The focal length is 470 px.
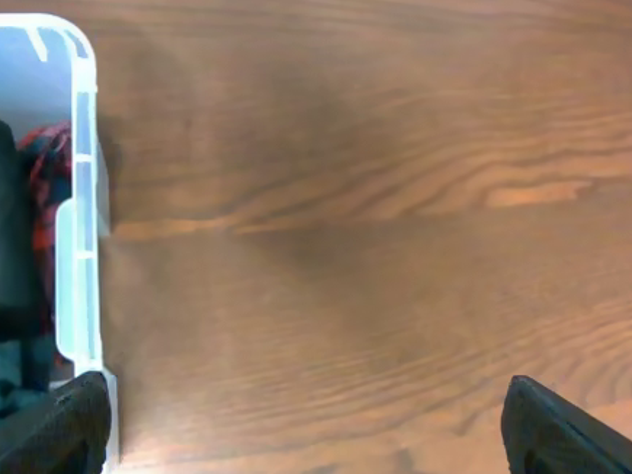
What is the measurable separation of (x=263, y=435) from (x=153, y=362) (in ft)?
0.31

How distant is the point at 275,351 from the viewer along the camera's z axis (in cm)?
35.7

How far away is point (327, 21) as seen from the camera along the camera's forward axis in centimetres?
46.2

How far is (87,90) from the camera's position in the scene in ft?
0.82

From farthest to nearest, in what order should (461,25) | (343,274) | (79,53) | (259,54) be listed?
(461,25), (259,54), (343,274), (79,53)

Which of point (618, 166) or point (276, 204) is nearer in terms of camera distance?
point (276, 204)

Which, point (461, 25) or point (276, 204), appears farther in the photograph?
point (461, 25)

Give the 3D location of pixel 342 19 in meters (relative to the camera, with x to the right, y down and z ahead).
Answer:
(0.026, -0.215, 0.466)

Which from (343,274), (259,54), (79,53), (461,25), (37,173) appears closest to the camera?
(79,53)

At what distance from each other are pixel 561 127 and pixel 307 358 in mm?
348

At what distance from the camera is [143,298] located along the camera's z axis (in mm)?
349

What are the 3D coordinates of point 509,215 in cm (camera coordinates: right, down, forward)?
(17.7, -1.9, 43.5)

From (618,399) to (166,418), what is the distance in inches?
14.53

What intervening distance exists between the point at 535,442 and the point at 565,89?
0.51 m

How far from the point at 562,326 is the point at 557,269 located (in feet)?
0.17

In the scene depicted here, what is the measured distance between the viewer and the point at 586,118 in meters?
0.49

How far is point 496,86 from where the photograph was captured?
0.48 meters

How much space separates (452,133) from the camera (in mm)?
451

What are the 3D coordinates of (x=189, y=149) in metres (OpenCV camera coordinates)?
(-0.106, -0.073, 0.393)

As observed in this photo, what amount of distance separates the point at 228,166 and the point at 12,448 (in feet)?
1.12

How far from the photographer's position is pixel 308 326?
368 millimetres

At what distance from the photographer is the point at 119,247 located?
356 mm

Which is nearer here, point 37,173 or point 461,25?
point 37,173
